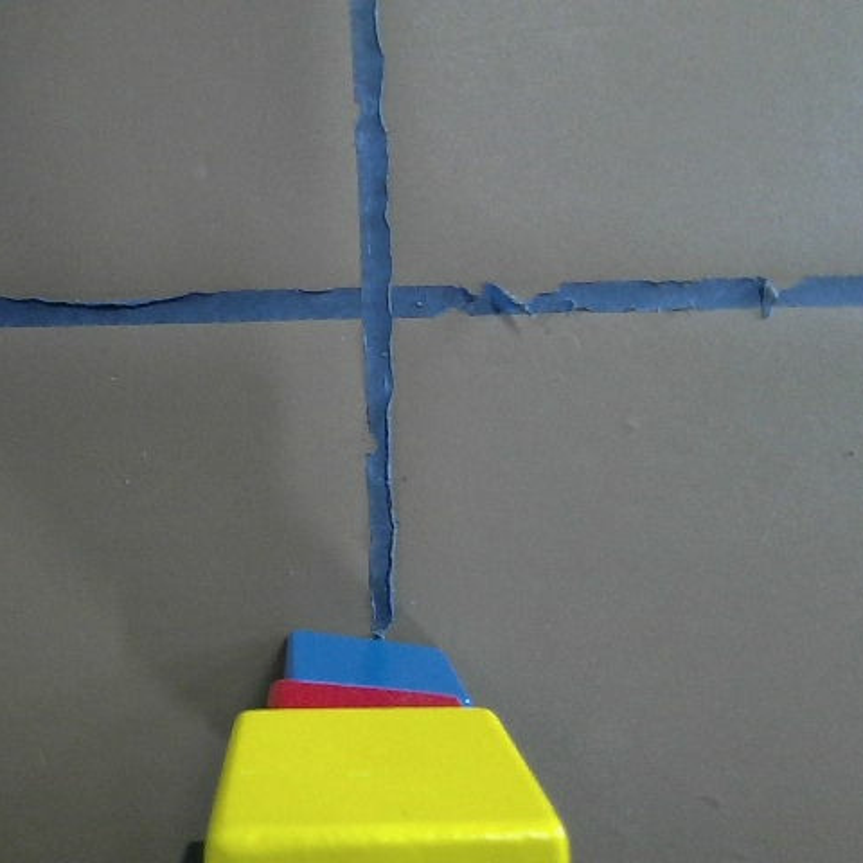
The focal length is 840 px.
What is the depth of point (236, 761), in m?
0.147
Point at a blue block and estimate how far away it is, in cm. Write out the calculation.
Position in the image: (322, 657)
Edge pixels: (288, 652), (458, 676)
Size in the image = √((458 − 288)² + (676 − 652)²) = 172 px
True size ≈ 4.9 cm
Depth = focal length × true size / size in the image = 840 × 4.9 / 172 = 23.9 cm
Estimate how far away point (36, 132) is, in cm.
25.8
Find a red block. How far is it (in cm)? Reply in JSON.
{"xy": [286, 693], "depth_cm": 21.1}
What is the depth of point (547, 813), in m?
0.131
